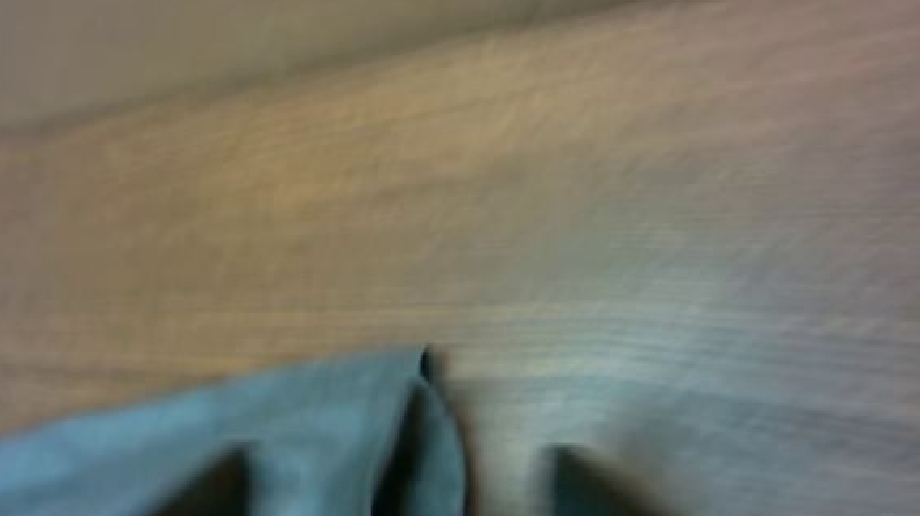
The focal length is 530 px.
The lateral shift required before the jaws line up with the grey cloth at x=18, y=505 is 18.3 cm to the left.
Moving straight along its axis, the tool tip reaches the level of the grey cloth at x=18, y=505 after 10.8 cm.
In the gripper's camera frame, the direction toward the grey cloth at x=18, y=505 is down.
